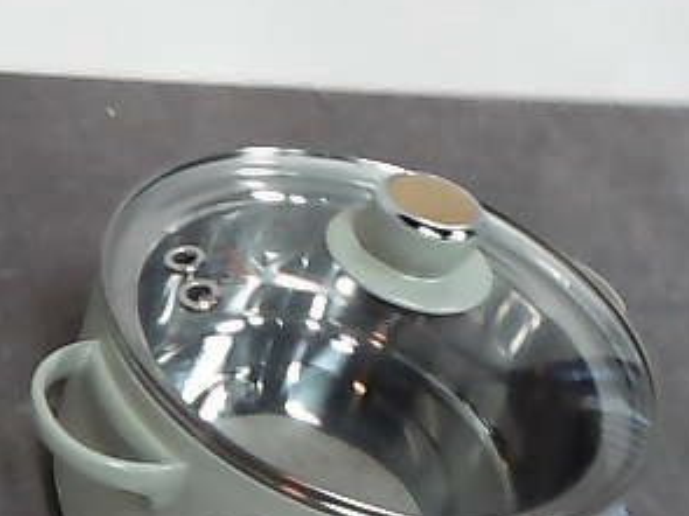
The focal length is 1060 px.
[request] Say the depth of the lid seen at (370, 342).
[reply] 54 centimetres
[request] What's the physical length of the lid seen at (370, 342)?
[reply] 23 centimetres
